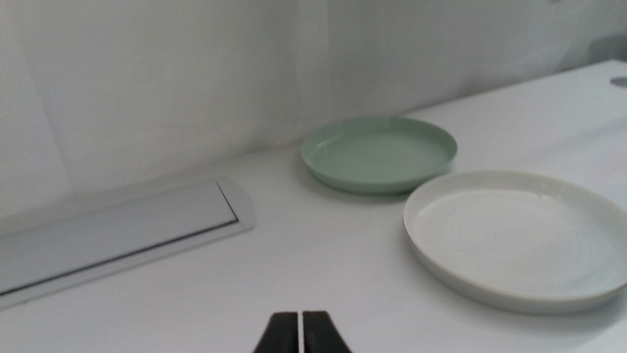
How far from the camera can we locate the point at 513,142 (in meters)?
0.533

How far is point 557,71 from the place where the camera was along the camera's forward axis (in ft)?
2.592

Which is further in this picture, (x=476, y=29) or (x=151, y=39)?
(x=476, y=29)

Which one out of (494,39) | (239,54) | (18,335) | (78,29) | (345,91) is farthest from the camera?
(494,39)

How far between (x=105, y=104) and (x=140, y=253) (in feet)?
0.547

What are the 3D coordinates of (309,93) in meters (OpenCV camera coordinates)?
(-0.012, -0.110, 0.571)

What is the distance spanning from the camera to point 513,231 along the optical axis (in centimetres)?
38.2

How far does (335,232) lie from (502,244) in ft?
0.468

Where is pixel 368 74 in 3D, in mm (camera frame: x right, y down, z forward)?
(69, -142, 601)

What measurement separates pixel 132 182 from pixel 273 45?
22.8 cm

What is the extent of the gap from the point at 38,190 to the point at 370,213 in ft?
1.134

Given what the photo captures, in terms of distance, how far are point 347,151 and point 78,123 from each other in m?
0.294

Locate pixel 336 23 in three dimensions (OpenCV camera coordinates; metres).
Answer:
(0.022, -0.190, 0.542)

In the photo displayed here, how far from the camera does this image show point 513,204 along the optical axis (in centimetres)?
41.1

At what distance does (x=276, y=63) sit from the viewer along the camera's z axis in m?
0.530

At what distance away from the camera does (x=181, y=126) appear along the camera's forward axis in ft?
1.681

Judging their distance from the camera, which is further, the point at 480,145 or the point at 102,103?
the point at 480,145

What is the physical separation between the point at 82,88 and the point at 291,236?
0.256 meters

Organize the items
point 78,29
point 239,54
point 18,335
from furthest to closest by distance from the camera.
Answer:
point 239,54 → point 78,29 → point 18,335

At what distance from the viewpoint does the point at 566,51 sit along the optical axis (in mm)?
772

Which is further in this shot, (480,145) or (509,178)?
(480,145)

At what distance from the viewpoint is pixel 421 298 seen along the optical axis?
0.337 metres

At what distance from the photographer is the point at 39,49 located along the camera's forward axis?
41.0 cm
